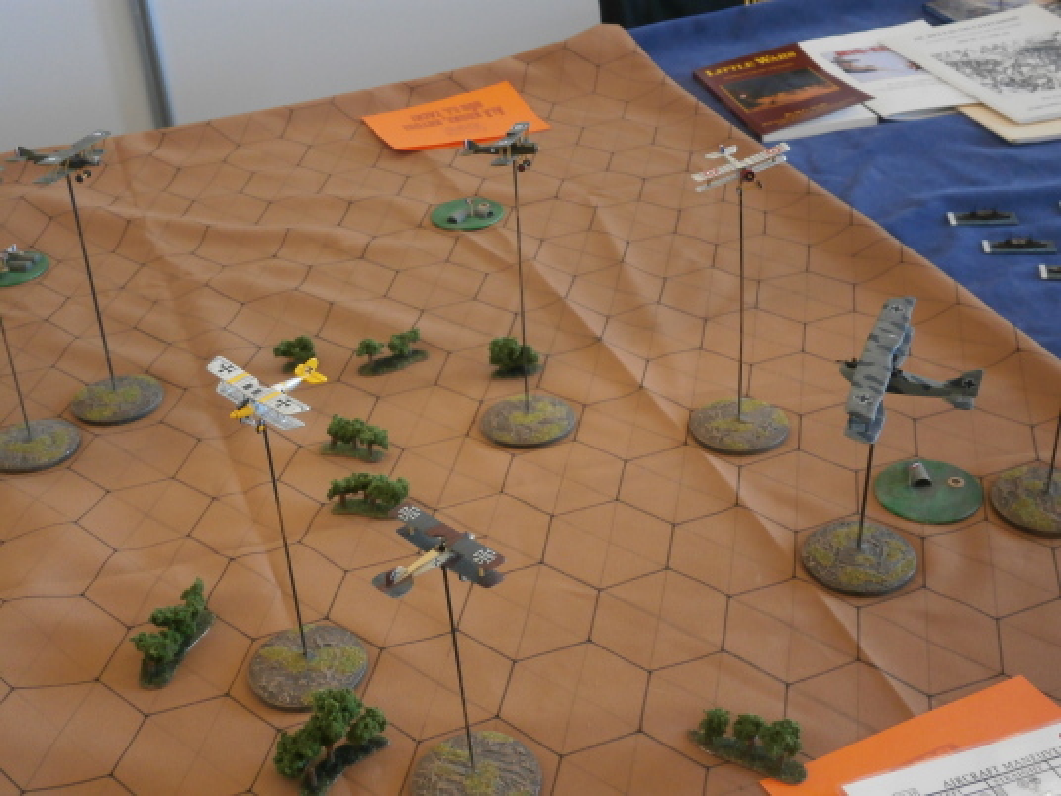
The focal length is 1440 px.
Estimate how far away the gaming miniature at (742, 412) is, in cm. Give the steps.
Edge pixels: (736, 146), (734, 455)
Actual size ~ 19.2 cm
Size in the image = sqrt((736 - 734)**2 + (455 - 146)**2) = 309 px
Depth = focal length * actual size / size in the image = 1440 * 19.2 / 309 = 89.5 cm
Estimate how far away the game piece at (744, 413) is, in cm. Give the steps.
Edge pixels: (736, 146), (734, 455)
Actual size ~ 19.2 cm
Size in the image = sqrt((736 - 734)**2 + (455 - 146)**2) = 309 px
Depth = focal length * actual size / size in the image = 1440 * 19.2 / 309 = 89.5 cm
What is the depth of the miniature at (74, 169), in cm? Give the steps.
Edge pixels: (65, 148), (122, 424)
Actual size ~ 19.0 cm
Size in the image = sqrt((122 - 65)**2 + (424 - 148)**2) = 282 px
Depth = focal length * actual size / size in the image = 1440 * 19.0 / 282 = 97.0 cm
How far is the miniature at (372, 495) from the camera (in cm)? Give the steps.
Edge pixels: (327, 490), (406, 499)
Actual size ~ 4.9 cm
Size in the image = sqrt((406 - 327)**2 + (499 - 490)**2) = 80 px
Depth = focal length * actual size / size in the image = 1440 * 4.9 / 80 = 88.2 cm
